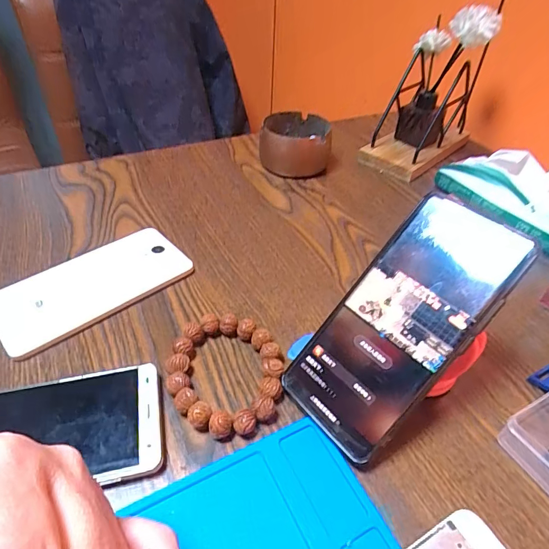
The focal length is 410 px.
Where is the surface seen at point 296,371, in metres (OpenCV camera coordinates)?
(0.015, 0.064, 0.269)

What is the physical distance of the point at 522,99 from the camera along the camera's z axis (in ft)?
1.851

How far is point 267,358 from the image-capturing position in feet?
0.914

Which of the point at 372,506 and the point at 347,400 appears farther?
the point at 347,400

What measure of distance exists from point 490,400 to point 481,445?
0.036 meters

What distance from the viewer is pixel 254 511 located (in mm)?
221

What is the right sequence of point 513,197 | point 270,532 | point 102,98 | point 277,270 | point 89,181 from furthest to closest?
point 102,98 > point 89,181 > point 513,197 > point 277,270 > point 270,532

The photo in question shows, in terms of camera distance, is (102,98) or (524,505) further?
(102,98)

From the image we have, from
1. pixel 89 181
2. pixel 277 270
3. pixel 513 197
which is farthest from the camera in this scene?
pixel 89 181

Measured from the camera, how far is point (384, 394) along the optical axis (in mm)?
240

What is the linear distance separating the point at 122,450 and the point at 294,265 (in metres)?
0.208

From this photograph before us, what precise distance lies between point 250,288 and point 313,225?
4.38 inches

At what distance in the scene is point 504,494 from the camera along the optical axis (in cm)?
23.4

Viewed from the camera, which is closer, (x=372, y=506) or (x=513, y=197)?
(x=372, y=506)

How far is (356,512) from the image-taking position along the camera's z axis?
222 millimetres

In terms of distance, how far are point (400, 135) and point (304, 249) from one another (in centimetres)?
27.8

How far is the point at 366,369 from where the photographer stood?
250 millimetres

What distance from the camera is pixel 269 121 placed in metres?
0.516

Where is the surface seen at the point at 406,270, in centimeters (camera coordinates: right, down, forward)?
(8.4, -0.3, 25.7)

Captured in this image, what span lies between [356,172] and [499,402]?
326 mm

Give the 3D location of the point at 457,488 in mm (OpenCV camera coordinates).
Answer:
(106, 124, 236)

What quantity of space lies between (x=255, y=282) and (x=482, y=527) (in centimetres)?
22.8

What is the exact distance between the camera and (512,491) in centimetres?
23.5
